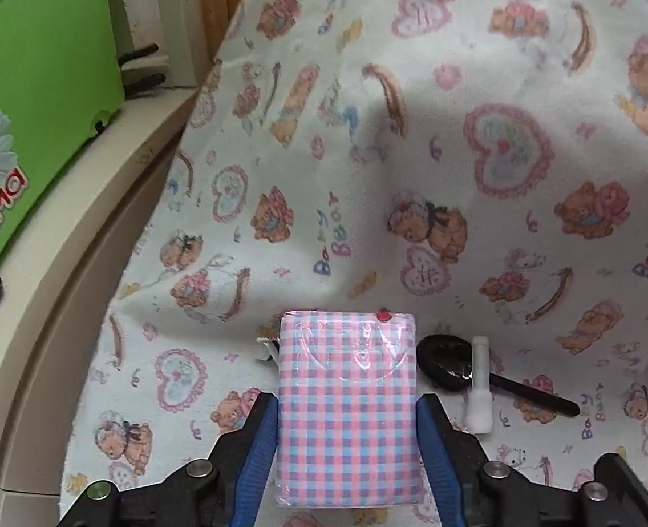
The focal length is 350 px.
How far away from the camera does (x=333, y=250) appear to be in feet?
0.50

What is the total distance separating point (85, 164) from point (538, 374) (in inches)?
15.24

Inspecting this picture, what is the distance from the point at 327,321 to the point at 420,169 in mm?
69

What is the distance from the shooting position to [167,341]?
0.611 feet

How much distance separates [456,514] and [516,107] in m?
0.12

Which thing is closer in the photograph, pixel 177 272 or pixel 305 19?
pixel 305 19

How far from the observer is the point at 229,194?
0.21 metres

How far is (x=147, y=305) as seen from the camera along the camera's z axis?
0.18 m

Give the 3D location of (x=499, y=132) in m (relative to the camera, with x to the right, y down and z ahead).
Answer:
(0.061, -0.048, 0.107)

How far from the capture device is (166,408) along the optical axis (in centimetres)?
16.5

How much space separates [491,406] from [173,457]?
173 mm

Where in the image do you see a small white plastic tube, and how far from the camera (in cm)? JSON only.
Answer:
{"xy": [480, 387], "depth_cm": 16.2}

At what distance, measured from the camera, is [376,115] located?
12.2cm

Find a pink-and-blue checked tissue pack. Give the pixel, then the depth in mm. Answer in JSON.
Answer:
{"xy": [347, 410], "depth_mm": 108}

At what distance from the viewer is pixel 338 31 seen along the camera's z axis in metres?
0.15

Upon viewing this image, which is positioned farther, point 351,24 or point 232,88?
point 232,88

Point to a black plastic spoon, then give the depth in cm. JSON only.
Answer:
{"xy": [445, 367], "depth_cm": 17.0}

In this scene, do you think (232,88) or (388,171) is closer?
(388,171)

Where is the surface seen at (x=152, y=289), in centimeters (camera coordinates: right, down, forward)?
(-9.9, 1.2, 18.4)

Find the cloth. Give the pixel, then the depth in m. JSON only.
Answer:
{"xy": [517, 187], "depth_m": 0.116}

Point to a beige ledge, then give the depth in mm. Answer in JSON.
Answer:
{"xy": [78, 249], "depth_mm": 223}

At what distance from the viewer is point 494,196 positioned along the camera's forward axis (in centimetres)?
12.2
